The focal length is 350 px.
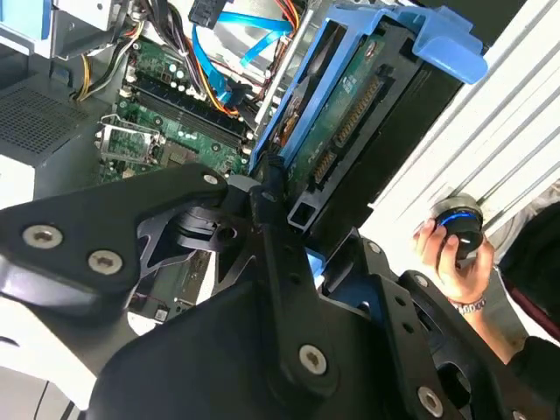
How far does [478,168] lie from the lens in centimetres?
46.5

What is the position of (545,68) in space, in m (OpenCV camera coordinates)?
(0.300, -0.157, 0.386)

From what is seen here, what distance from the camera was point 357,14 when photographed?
0.13 meters

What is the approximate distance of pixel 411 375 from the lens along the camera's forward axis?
0.232ft

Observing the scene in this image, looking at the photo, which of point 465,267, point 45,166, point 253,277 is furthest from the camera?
point 465,267

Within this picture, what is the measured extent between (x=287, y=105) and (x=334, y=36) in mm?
46

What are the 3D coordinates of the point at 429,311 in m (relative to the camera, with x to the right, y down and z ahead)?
(0.047, 0.032, 0.108)

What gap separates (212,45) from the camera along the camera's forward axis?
0.36 metres

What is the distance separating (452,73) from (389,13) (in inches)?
1.18

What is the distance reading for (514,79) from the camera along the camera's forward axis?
396 millimetres

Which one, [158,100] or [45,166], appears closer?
[45,166]

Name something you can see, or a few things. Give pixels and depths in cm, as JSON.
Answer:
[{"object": "disk", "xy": [350, 97], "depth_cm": 11.0}]

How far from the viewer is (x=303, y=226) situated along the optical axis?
0.411ft

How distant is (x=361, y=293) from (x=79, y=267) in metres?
0.08

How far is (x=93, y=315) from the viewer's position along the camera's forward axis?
0.208ft

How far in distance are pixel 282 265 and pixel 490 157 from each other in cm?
47.2

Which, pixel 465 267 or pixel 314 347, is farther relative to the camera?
pixel 465 267

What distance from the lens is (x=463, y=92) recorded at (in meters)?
0.41
